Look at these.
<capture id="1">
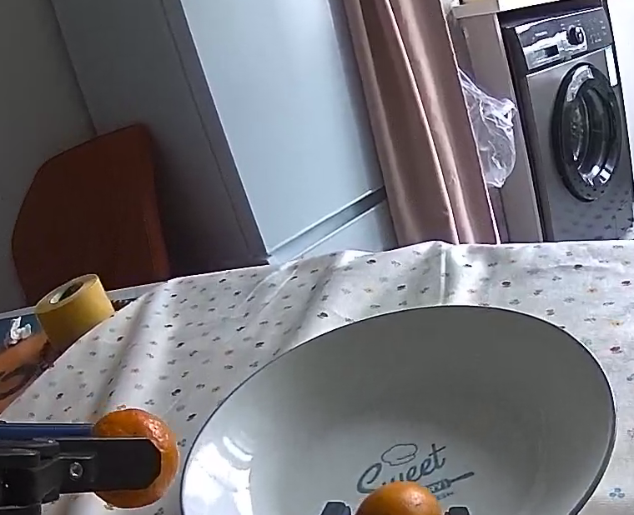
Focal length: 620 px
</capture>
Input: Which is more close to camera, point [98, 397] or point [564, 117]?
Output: point [98, 397]
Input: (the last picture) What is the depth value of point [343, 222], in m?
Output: 1.27
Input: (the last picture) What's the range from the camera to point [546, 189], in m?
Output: 1.70
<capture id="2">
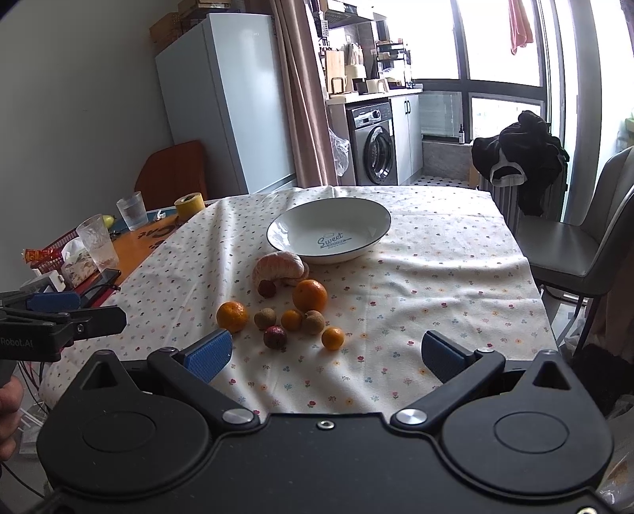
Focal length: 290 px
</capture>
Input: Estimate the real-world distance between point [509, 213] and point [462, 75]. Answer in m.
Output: 1.87
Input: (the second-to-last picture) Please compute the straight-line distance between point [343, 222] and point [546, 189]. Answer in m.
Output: 0.75
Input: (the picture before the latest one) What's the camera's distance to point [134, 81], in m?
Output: 1.21
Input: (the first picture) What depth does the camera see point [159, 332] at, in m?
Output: 0.55
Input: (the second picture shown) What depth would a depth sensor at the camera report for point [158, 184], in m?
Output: 1.27
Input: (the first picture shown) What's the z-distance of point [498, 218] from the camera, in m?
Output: 1.62
